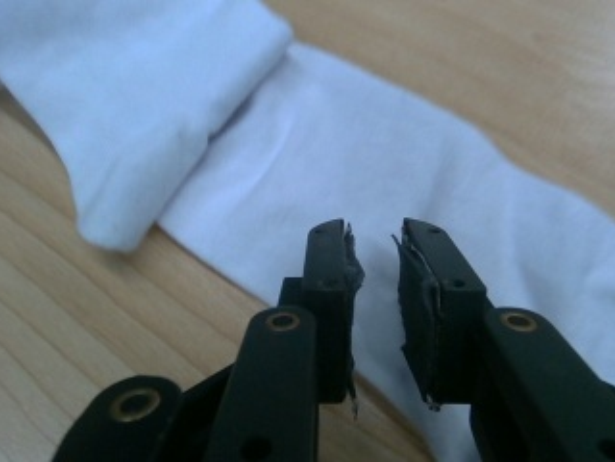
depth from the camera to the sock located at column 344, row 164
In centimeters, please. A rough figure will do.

14cm

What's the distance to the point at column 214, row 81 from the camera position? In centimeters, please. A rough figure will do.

14cm

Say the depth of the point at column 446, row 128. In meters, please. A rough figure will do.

0.14m

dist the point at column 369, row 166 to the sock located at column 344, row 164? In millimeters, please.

8mm

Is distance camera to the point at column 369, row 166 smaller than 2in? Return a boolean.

False

